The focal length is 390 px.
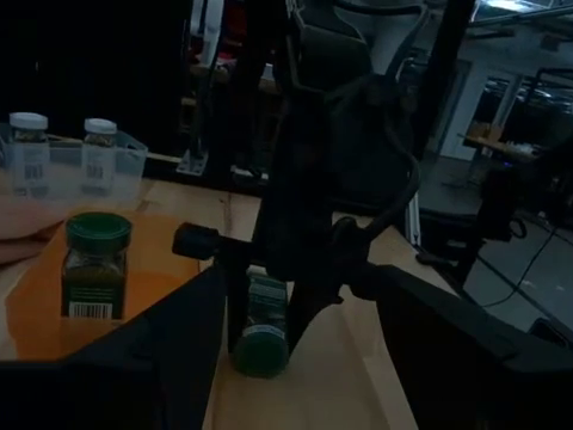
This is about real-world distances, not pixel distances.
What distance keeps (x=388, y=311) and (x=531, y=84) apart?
491.4 centimetres

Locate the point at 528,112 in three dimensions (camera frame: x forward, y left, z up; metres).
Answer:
(4.102, -2.501, 1.058)

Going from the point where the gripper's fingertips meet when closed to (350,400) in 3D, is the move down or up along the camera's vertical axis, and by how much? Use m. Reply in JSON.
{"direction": "down", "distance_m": 0.131}

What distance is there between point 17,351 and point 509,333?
30.8cm

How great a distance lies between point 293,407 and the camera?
0.292 m

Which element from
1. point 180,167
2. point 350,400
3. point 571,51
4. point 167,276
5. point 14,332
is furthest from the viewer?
point 571,51

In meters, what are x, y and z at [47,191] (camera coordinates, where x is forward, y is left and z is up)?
(0.552, 0.355, 0.034)

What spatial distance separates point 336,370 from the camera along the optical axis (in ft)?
1.119

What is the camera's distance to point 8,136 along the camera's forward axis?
0.530 metres

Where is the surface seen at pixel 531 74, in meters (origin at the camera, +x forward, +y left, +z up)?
(4.088, -2.528, 1.449)

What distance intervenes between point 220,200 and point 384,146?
0.498 metres

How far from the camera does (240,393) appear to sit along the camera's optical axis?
29.3 centimetres

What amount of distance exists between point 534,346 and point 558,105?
4.924 metres

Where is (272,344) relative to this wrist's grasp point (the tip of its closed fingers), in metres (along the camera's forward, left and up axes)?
(0.197, 0.016, -0.083)

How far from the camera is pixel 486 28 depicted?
4.148 m

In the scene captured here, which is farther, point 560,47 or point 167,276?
point 560,47

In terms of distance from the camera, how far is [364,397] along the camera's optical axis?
32.1cm

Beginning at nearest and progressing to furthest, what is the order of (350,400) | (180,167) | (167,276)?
(350,400), (167,276), (180,167)

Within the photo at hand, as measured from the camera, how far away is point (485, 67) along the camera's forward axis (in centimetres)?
419.4

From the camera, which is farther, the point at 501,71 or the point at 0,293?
the point at 501,71

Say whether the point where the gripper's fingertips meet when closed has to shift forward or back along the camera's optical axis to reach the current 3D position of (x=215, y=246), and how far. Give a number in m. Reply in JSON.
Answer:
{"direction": "forward", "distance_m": 0.192}

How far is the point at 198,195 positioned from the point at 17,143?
0.973ft

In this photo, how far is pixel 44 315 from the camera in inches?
11.04

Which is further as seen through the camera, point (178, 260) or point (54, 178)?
point (54, 178)

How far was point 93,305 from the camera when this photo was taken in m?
0.283

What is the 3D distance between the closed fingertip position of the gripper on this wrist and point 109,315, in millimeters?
237

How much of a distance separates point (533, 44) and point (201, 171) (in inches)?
178.76
